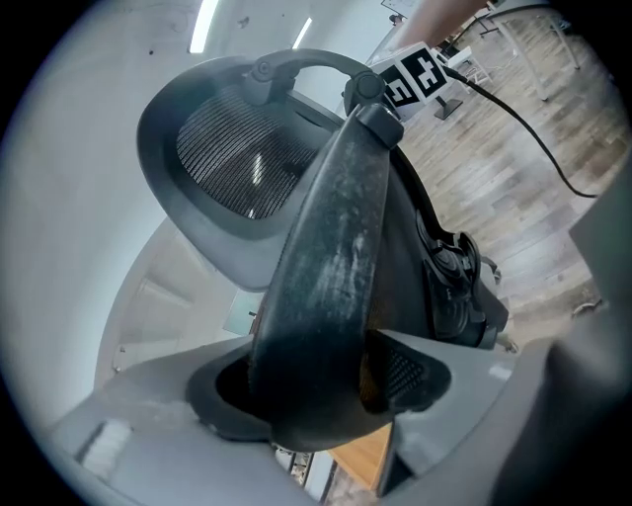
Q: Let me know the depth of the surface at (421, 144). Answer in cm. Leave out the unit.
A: 152.1
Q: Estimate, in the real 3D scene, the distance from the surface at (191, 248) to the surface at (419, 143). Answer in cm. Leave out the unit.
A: 556.9
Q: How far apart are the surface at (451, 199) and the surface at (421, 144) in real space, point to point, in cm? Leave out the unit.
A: 123.8
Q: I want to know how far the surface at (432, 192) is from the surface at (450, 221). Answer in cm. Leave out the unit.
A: 45.1
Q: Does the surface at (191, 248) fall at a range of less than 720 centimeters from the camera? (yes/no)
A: Yes.
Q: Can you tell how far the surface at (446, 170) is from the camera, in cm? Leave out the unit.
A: 104.8
